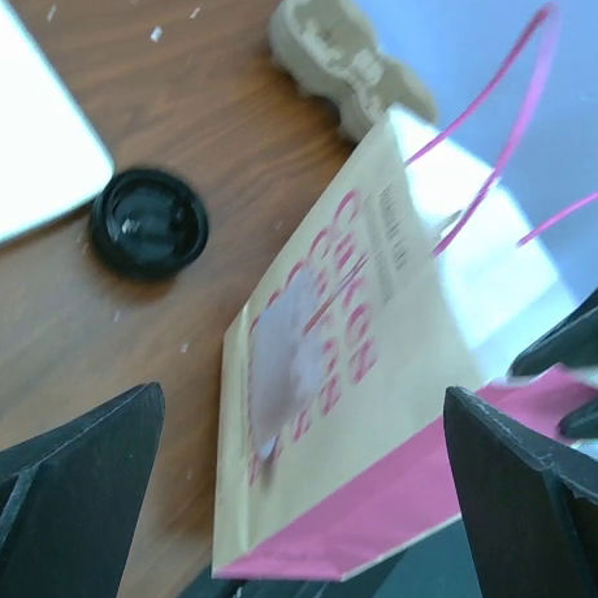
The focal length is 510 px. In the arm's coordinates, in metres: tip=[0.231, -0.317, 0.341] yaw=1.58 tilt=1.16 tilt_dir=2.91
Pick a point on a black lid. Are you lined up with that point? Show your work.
Black lid: at (148, 221)
Spot straight below the gripper: (125, 420)
Gap right in the picture ≈ -0.005 m, after correcting for the viewing angle (in raw pixels, the point is right of the landing spot)
Gap up in the picture ≈ 0.160 m
Picture right, in the arm's axes = (cos(yaw), sin(yaw)) = (cos(1.58), sin(1.58)) = (-0.009, 1.000)
Picture up, in the arm's axes = (-sin(yaw), cos(yaw)) = (-1.000, -0.009)
Move = gap right × picture right + gap up × picture up = -0.005 × (-0.009, 1.000) + 0.160 × (-1.000, -0.009) = (-0.160, -0.006) m
Goal = tip + move = (0.231, -0.317) + (-0.160, -0.006) = (0.071, -0.323) m
Length of the move = √((-0.160)² + (-0.006)²) = 0.160 m
Lined up (within 0.02 m)? 0.160 ≥ 0.02, so no
